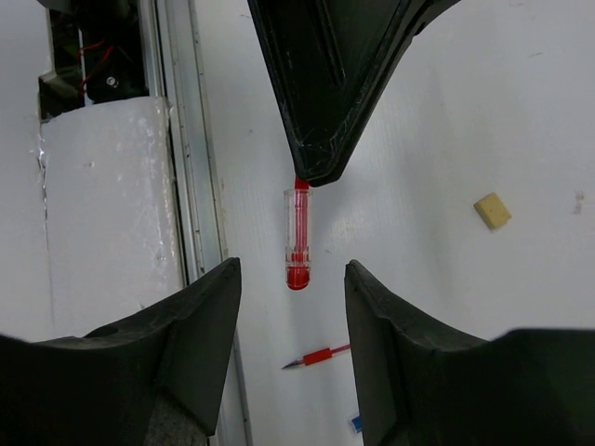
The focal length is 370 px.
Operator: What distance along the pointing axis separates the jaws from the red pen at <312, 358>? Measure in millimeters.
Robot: around 53 mm
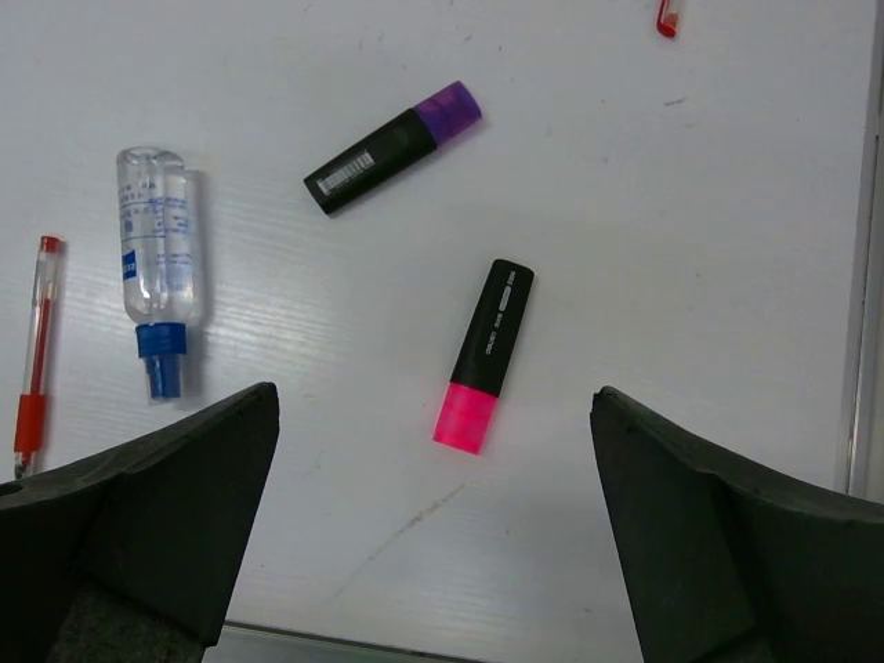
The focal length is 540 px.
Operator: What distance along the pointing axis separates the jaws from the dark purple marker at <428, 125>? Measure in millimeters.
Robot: around 194 mm
